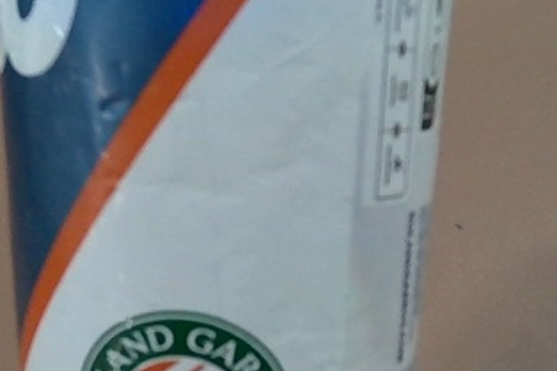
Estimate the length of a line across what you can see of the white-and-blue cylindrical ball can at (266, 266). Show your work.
Physical size ≈ 5.8 cm
Edge pixels: (13, 266), (421, 266)
Apparent size = 421 − 13 = 408 px
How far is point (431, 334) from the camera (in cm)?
25.9
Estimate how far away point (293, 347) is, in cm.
9.2
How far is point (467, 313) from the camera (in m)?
0.263
